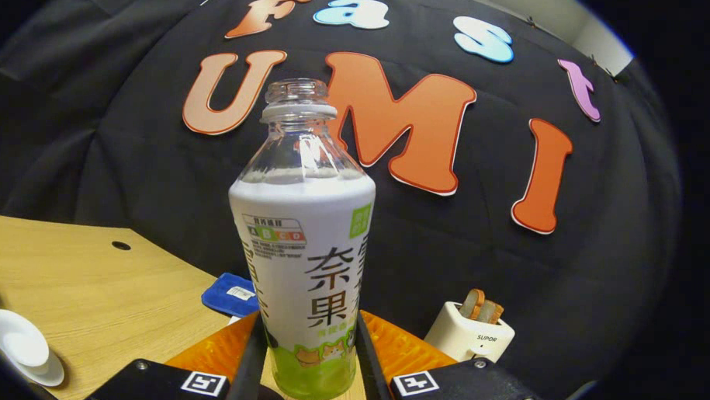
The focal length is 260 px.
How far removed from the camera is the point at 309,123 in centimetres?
9.1

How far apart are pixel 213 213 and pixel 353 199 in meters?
0.550

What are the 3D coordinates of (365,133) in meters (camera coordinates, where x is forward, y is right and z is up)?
(0.514, 0.027, 0.157)

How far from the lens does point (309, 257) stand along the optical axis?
0.082m

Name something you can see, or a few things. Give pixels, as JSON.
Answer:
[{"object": "water bottle", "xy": [306, 270]}]

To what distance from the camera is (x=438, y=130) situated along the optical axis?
19.98 inches

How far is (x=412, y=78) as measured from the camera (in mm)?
533

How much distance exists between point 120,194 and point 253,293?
582mm

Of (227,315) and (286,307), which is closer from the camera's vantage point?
(286,307)

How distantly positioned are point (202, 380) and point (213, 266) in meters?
0.554

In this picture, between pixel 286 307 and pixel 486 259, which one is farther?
pixel 486 259

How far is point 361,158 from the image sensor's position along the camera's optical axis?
508 mm

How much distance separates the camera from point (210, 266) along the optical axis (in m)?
0.515

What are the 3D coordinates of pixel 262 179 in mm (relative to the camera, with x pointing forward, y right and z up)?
(80, -31, 8)

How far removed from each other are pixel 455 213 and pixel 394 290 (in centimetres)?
21.9

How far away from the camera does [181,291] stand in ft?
1.207

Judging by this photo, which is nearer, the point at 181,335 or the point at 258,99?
the point at 181,335

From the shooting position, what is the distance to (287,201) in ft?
0.246
